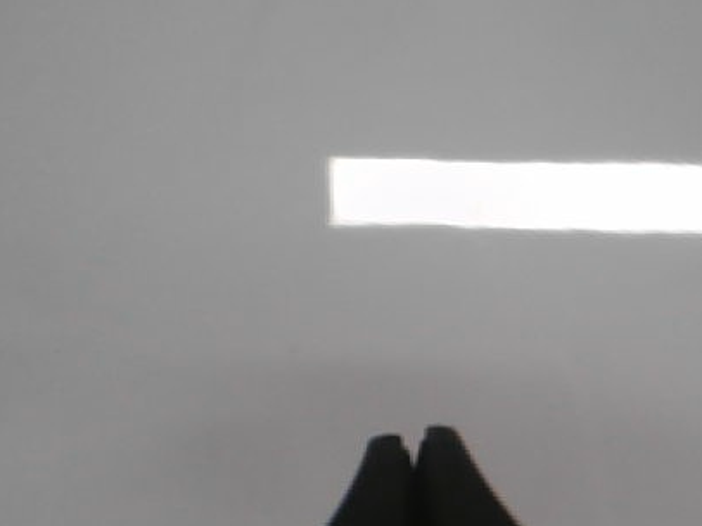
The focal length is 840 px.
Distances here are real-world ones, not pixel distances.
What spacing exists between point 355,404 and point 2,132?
114 mm

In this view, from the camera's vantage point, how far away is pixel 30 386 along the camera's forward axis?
0.658ft

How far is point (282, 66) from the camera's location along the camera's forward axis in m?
0.22

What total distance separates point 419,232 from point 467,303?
2.1 centimetres

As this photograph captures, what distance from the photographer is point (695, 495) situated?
175mm

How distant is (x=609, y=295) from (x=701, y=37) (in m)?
0.07

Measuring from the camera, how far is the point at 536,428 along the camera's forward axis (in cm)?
18.4

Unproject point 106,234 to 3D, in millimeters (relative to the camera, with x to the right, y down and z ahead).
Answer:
(-59, -7, 210)

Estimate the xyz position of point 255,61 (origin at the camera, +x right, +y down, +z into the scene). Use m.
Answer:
(-0.024, -0.051, 0.218)

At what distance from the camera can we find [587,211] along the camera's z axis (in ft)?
0.65

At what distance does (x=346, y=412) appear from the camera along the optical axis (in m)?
0.19

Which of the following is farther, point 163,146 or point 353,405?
point 163,146

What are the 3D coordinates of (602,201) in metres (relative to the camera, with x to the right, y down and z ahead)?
(0.059, -0.014, 0.196)

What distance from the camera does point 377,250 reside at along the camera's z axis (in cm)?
20.1

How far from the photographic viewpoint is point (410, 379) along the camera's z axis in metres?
0.19

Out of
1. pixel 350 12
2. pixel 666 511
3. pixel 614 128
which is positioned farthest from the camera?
pixel 350 12

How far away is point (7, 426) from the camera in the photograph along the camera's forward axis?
0.652 ft

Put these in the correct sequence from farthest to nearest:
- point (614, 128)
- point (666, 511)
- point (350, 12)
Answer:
point (350, 12) > point (614, 128) > point (666, 511)

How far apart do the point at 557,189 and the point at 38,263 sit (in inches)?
4.92

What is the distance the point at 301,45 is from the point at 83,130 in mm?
59

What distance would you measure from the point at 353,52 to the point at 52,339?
0.10m

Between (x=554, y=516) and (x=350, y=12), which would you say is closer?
(x=554, y=516)

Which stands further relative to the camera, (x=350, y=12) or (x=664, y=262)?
(x=350, y=12)
